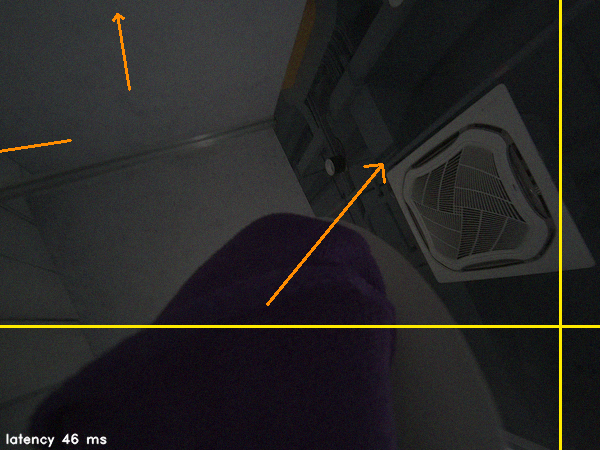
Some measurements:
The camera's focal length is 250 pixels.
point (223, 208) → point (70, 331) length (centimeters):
47.1
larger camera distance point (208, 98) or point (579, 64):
point (579, 64)
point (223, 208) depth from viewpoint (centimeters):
78.3
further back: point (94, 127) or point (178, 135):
point (178, 135)
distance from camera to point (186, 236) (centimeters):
73.8
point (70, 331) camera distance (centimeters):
62.1
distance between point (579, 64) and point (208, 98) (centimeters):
178.0
